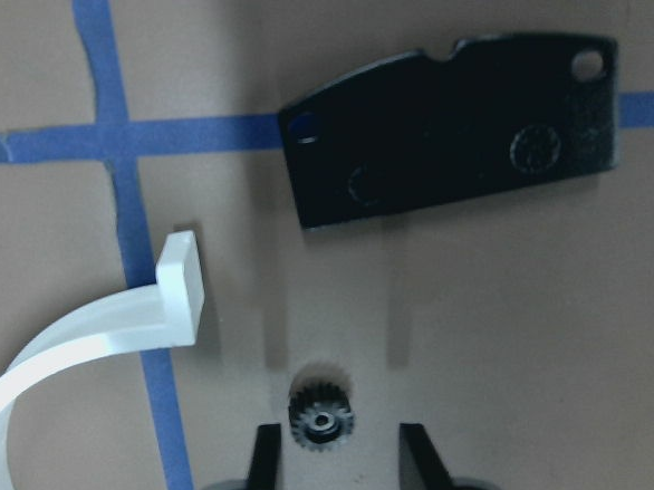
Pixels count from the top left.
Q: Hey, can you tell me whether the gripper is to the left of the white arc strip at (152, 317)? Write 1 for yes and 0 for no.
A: 0
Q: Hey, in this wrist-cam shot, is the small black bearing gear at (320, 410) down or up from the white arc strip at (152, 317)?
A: Down.
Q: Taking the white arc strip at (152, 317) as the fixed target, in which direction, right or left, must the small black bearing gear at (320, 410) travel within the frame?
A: Left.
